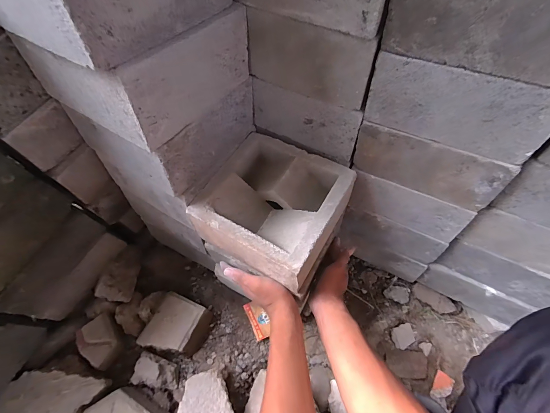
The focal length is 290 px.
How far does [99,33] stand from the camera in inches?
9.71

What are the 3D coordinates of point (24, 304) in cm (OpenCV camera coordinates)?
(-45.3, 17.7, 52.3)

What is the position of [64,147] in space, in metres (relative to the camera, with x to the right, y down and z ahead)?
(-0.346, -0.096, 0.474)

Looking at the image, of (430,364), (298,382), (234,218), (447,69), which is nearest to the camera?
(447,69)

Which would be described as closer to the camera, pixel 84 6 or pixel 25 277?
pixel 84 6

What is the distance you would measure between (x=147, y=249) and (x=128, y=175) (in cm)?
31.5

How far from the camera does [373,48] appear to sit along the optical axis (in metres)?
0.33

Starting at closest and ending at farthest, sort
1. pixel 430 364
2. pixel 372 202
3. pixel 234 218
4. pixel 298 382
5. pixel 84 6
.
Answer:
1. pixel 84 6
2. pixel 298 382
3. pixel 234 218
4. pixel 372 202
5. pixel 430 364

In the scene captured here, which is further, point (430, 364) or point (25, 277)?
point (430, 364)

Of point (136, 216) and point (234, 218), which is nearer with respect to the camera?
point (234, 218)

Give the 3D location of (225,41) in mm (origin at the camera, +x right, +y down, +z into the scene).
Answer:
(-63, -208, 367)

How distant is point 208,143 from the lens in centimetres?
43.6

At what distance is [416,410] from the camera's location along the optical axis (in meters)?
0.32

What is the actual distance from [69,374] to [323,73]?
0.71 meters

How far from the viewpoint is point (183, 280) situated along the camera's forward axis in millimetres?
697

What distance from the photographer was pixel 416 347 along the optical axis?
24.90 inches

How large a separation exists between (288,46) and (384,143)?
0.619ft

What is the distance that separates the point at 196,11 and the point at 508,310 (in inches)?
28.81

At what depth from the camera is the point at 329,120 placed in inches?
17.29

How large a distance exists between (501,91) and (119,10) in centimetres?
37.3

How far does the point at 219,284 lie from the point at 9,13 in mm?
562

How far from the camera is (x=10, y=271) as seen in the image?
46.7 centimetres

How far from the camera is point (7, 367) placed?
546mm
